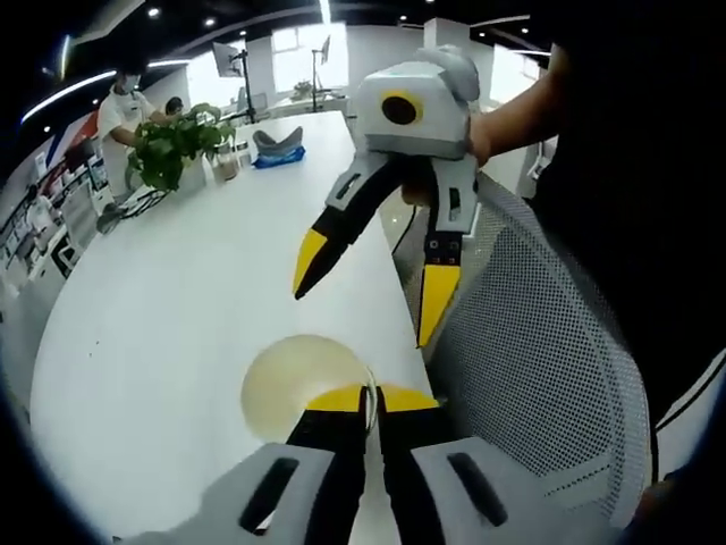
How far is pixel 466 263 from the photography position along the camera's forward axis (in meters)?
0.303

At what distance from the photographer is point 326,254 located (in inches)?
6.59

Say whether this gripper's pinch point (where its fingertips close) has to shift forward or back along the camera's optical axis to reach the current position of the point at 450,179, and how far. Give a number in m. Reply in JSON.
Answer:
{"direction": "forward", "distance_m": 0.021}

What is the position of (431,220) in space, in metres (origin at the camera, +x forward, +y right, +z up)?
(0.146, 0.040, 0.032)

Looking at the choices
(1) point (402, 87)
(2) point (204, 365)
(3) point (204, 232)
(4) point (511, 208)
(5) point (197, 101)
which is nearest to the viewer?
(1) point (402, 87)

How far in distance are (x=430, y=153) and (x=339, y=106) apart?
3321 mm

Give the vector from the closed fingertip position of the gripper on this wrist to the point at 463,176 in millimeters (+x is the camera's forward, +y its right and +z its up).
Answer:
(20, 67, 115)

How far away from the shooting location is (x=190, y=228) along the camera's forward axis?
17.94 inches

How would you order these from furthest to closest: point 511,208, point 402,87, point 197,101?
point 197,101 > point 511,208 > point 402,87

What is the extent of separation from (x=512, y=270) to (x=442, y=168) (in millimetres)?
152

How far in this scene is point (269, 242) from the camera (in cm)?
40.6

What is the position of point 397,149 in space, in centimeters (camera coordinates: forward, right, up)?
(15.6, 2.1, 8.8)

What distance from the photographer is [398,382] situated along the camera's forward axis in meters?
0.239

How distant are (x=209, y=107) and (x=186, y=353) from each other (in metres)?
0.708

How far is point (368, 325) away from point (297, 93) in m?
4.291

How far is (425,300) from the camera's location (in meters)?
0.129

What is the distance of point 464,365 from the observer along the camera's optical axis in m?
0.271

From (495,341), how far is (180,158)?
0.851 metres

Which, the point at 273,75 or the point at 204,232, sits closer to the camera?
the point at 204,232

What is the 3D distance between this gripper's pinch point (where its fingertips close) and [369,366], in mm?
140

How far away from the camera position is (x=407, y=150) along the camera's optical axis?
15.3 centimetres

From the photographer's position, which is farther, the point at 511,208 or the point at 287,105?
the point at 287,105

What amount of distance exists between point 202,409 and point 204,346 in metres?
0.088

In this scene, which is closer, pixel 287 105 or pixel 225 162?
pixel 225 162

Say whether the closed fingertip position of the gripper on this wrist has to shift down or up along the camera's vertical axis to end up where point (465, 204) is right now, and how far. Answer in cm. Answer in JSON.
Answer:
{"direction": "up", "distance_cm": 9.3}

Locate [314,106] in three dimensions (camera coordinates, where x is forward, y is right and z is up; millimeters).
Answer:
(2456, -672, 2086)

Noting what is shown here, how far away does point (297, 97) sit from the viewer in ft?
10.050
